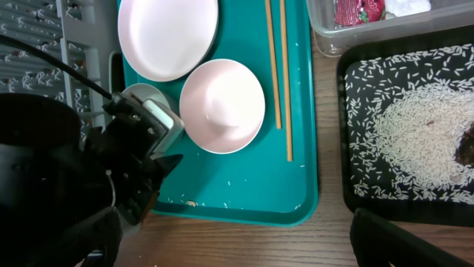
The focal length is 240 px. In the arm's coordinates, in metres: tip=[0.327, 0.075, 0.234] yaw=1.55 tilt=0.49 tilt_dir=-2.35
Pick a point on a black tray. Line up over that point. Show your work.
Black tray: pixel (449, 213)
Going straight down, the gripper lands at: (302, 143)
Error right in the image: about 0.157 m
Error up in the image: about -0.067 m
Image right, in the arm's axes = (cos(yaw), sin(yaw)) = (cos(1.55), sin(1.55)) = (0.021, 1.000)
Image up, in the arm's axes = (-sin(yaw), cos(yaw)) = (-1.000, 0.021)
Move = error right * image right + error up * image up = 0.157 * (0.021, 1.000) + (-0.067) * (-1.000, 0.021) = (0.070, 0.156) m
Target = tip + move = (0.327, 0.075) + (0.070, 0.156) = (0.397, 0.231) m
Distance to move = sqrt(0.070^2 + 0.156^2) = 0.171 m
Lined up before the move (within 0.02 m)? 0.171 >= 0.02, so no
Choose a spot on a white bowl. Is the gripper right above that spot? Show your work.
White bowl: pixel (167, 27)
Going straight down, the gripper lands at: (302, 143)
Error right in the image: about -0.213 m
Error up in the image: about 0.173 m
Image right, in the arm's axes = (cos(yaw), sin(yaw)) = (cos(1.55), sin(1.55)) = (0.021, 1.000)
Image up, in the arm's axes = (-sin(yaw), cos(yaw)) = (-1.000, 0.021)
Move = error right * image right + error up * image up = -0.213 * (0.021, 1.000) + 0.173 * (-1.000, 0.021) = (-0.177, -0.209) m
Target = tip + move = (0.327, 0.075) + (-0.177, -0.209) = (0.150, -0.134) m
Distance to move = sqrt((-0.177)^2 + (-0.209)^2) = 0.274 m
Lined up (within 0.02 m)? 0.274 >= 0.02, so no
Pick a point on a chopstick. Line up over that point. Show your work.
Chopstick: pixel (275, 91)
Going straight down, the gripper lands at: (302, 143)
Error right in the image: about -0.036 m
Error up in the image: about 0.067 m
Image right, in the arm's axes = (cos(yaw), sin(yaw)) = (cos(1.55), sin(1.55)) = (0.021, 1.000)
Image up, in the arm's axes = (-sin(yaw), cos(yaw)) = (-1.000, 0.021)
Move = error right * image right + error up * image up = -0.036 * (0.021, 1.000) + 0.067 * (-1.000, 0.021) = (-0.068, -0.035) m
Target = tip + move = (0.327, 0.075) + (-0.068, -0.035) = (0.259, 0.040) m
Distance to move = sqrt((-0.068)^2 + (-0.035)^2) = 0.076 m
Lined up before the move (within 0.02 m)? 0.076 >= 0.02, so no
